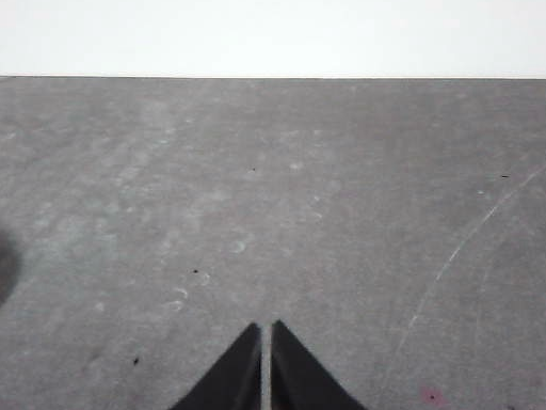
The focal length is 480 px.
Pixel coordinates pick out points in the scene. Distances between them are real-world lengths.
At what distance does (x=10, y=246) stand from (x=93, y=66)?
452mm

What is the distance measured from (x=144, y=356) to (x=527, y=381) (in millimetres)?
207

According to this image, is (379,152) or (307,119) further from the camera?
(307,119)

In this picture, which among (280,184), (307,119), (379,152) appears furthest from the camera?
(307,119)

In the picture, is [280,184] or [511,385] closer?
[511,385]

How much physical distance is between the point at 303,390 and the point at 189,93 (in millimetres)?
622

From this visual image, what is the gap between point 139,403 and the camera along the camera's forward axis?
9.59 inches

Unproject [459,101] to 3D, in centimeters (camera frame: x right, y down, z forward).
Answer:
(23.1, -12.8, 61.1)

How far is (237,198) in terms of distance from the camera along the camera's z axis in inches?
16.58

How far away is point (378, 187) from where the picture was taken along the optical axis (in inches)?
17.04

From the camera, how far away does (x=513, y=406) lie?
0.240 meters

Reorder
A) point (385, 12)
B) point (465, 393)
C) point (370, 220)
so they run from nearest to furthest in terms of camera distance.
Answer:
point (465, 393) < point (370, 220) < point (385, 12)

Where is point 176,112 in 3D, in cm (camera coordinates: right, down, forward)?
(-12.1, -11.6, 60.6)

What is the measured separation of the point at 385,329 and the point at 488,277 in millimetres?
90

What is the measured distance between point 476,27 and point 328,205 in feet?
1.344

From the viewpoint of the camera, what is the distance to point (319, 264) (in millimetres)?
340

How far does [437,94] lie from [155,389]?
532 millimetres

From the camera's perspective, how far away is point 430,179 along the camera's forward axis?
44.2 cm

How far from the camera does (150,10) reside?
68.8cm

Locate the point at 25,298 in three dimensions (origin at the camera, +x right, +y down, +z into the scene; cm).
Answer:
(-16.4, 6.2, 31.4)

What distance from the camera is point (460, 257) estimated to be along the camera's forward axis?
343mm

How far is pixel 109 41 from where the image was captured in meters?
0.717
